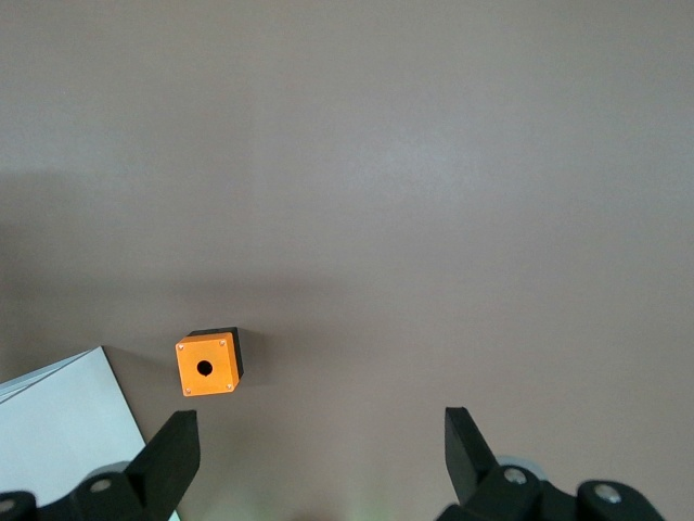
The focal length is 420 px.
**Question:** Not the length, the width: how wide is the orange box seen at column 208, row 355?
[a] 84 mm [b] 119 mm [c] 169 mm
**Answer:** a

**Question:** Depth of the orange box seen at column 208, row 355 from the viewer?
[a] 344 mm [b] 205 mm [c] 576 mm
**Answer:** c

